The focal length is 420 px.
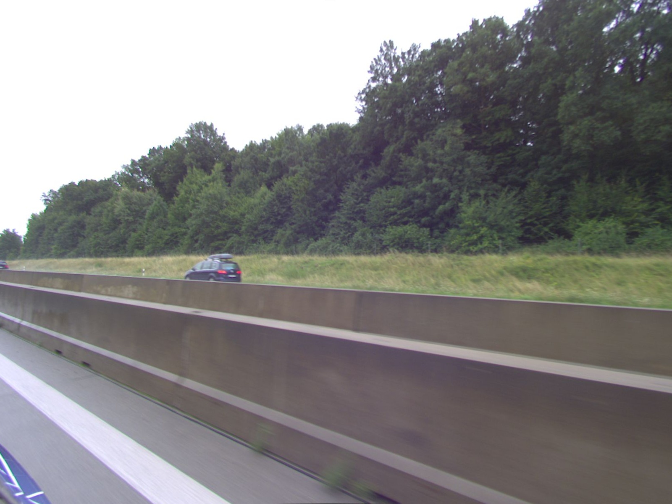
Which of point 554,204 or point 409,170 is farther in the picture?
point 409,170

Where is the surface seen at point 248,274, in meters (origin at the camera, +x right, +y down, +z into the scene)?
(-5.05, 1.23, 24.02)

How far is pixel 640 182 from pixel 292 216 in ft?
132

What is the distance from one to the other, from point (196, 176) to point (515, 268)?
67427 millimetres

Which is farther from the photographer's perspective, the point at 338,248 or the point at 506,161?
the point at 338,248

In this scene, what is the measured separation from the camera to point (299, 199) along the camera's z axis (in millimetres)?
56716

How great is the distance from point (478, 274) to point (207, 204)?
49.9m

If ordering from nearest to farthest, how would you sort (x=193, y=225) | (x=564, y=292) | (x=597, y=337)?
1. (x=597, y=337)
2. (x=564, y=292)
3. (x=193, y=225)

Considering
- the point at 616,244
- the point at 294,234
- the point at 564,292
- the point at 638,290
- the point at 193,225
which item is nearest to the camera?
the point at 638,290

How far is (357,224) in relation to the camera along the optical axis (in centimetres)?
5245

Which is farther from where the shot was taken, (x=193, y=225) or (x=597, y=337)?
(x=193, y=225)

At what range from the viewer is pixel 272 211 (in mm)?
59503

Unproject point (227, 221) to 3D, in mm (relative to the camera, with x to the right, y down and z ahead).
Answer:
(-16598, -4486, 64032)

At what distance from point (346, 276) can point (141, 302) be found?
22.7 meters

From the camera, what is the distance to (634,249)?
31.1 meters

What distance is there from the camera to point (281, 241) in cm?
5648

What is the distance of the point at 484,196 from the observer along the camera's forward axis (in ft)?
152

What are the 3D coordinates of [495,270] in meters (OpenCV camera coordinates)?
(10.07, 1.16, 26.62)

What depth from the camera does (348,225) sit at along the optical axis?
5182 cm

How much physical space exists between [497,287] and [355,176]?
3495 centimetres

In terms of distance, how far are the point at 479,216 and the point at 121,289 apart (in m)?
33.8

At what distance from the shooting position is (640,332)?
4.11 meters

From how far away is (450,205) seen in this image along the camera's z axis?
42969 mm
